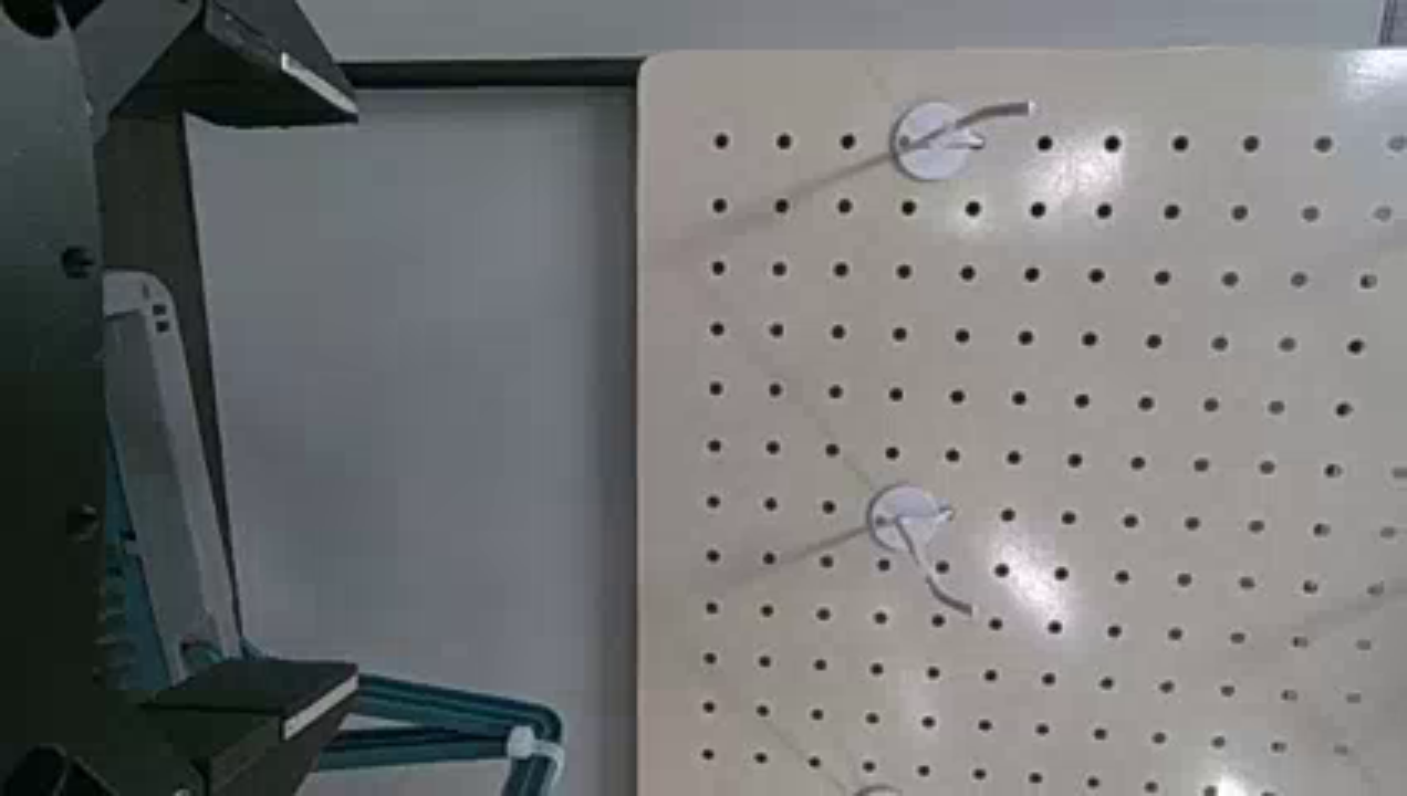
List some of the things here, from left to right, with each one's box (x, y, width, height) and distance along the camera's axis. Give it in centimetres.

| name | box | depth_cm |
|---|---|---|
| beige pegboard | [637, 50, 770, 746] | 34.3 |
| white hook | [866, 484, 110, 133] | 35.3 |
| white hook | [889, 100, 146, 82] | 32.2 |

